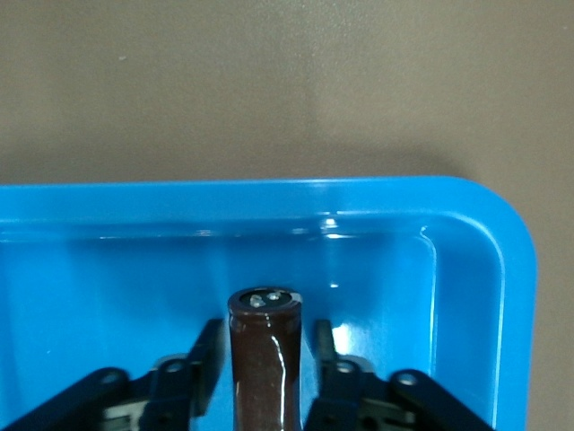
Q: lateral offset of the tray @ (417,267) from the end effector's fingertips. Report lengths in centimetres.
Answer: 6.6 centimetres to the right
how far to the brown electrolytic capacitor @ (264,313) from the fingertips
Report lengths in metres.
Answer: 0.051 metres
